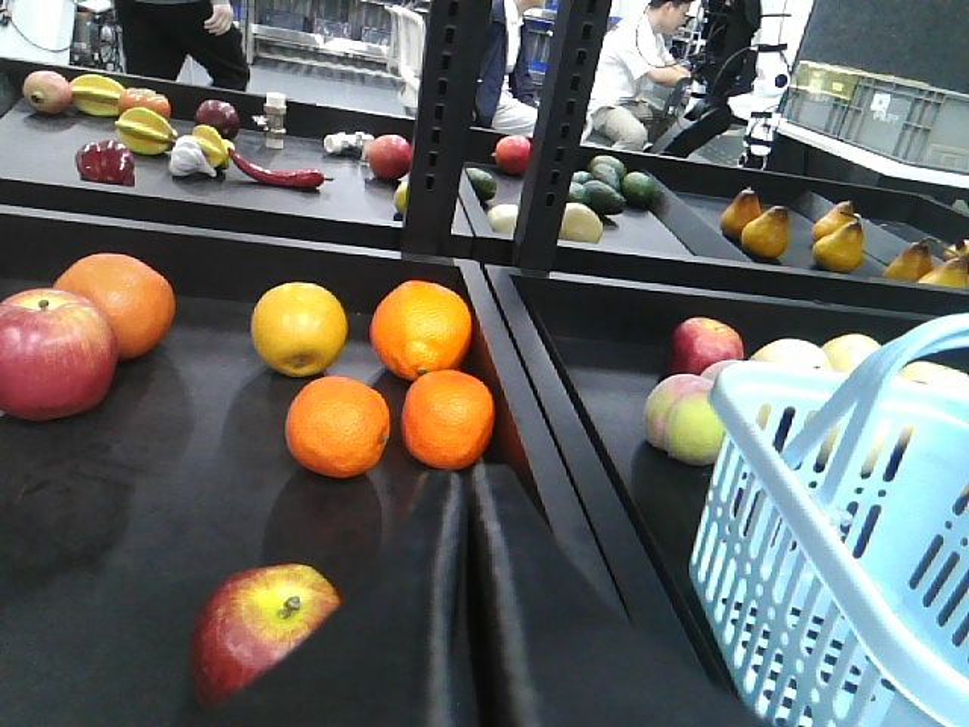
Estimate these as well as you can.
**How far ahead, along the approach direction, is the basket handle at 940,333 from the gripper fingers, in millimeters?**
191 millimeters

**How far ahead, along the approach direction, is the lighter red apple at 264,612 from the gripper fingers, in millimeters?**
167 millimeters

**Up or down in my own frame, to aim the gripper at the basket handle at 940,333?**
down

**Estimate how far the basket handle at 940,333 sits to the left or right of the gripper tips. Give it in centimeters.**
20.2 centimeters right

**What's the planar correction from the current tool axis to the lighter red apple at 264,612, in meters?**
0.088 meters left, then 0.167 meters down

